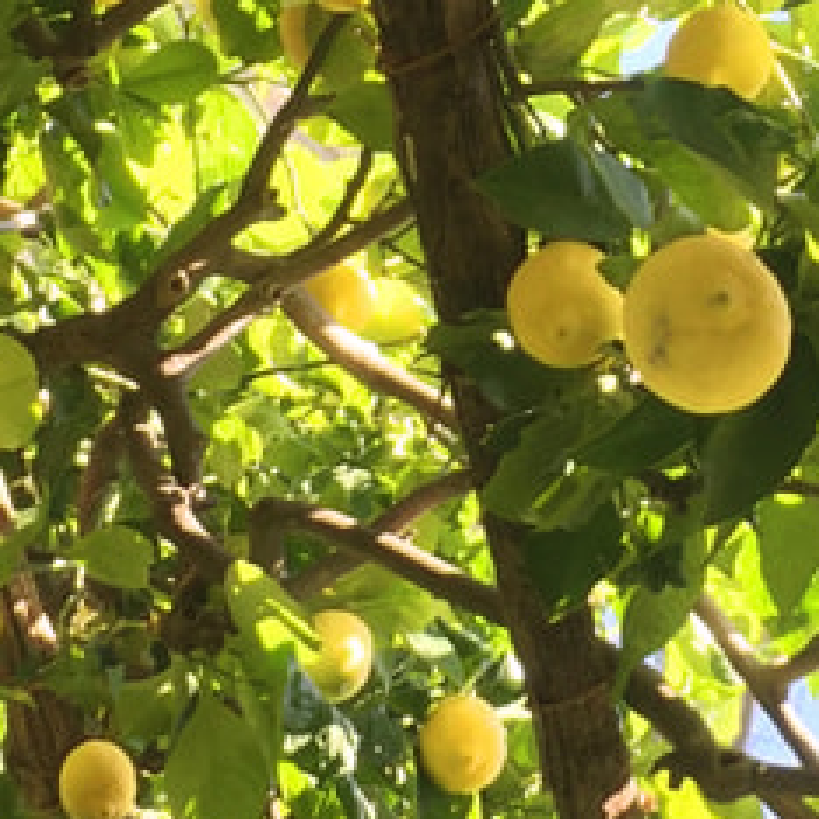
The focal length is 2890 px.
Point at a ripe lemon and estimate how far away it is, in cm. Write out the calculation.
Location: (708, 323)
Edges: (680, 239), (733, 411)
Apparent span = √((733 - 680)² + (411 - 239)²) = 180 px
Physical span ≈ 7.4 cm
Depth = focal length · physical span / apparent span = 2890 · 7.4 / 180 = 118.8 cm
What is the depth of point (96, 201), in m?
1.671
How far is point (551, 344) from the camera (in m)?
1.356
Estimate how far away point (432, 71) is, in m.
1.493
